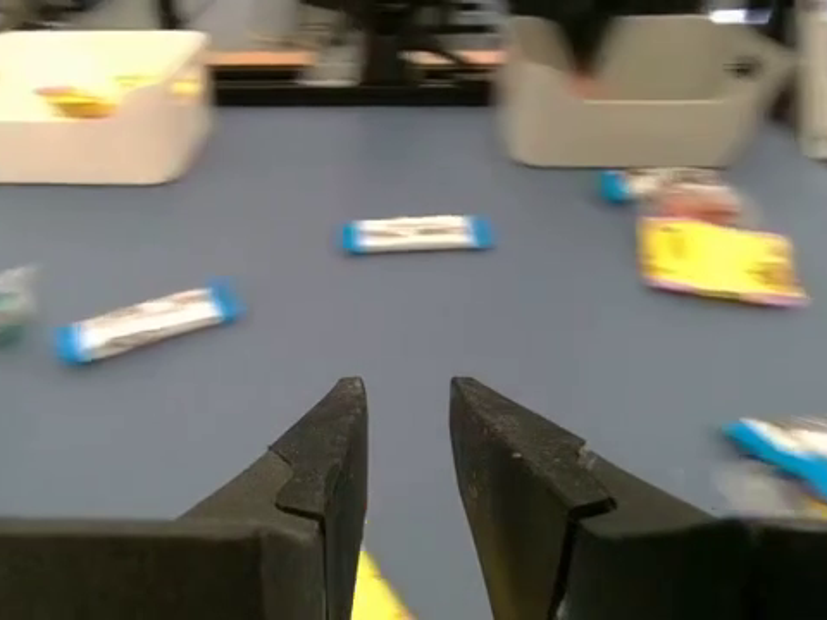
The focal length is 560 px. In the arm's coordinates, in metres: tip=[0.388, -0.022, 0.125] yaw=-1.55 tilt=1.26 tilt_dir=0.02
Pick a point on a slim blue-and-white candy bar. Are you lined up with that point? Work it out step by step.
Slim blue-and-white candy bar: pixel (198, 309)
Where the gripper would land if it went straight down: below the image
Gap right in the image ≈ -0.102 m
Gap up in the image ≈ 0.175 m
Image right, in the arm's axes = (cos(yaw), sin(yaw)) = (cos(-1.55), sin(-1.55)) = (0.021, -1.000)
Image up, in the arm's axes = (-sin(yaw), cos(yaw)) = (1.000, 0.021)
Move = gap right × image right + gap up × image up = -0.102 × (0.021, -1.000) + 0.175 × (1.000, 0.021) = (0.173, 0.106) m
Goal = tip + move = (0.388, -0.022) + (0.173, 0.106) = (0.561, 0.084) m
Distance to move = √(0.173² + 0.106²) = 0.203 m
Lined up (within 0.02 m)? 0.203 ≥ 0.02, so no
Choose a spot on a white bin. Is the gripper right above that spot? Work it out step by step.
White bin: pixel (11, 143)
Where the gripper would land if it went straight down: below the image
Gap right in the image ≈ -0.276 m
Gap up in the image ≈ 0.338 m
Image right, in the arm's axes = (cos(yaw), sin(yaw)) = (cos(-1.55), sin(-1.55)) = (0.021, -1.000)
Image up, in the arm's axes = (-sin(yaw), cos(yaw)) = (1.000, 0.021)
Move = gap right × image right + gap up × image up = -0.276 × (0.021, -1.000) + 0.338 × (1.000, 0.021) = (0.332, 0.283) m
Goal = tip + move = (0.388, -0.022) + (0.332, 0.283) = (0.720, 0.261) m
Distance to move = √(0.332² + 0.283²) = 0.436 m
Lined up (within 0.02 m)? 0.436 ≥ 0.02, so no
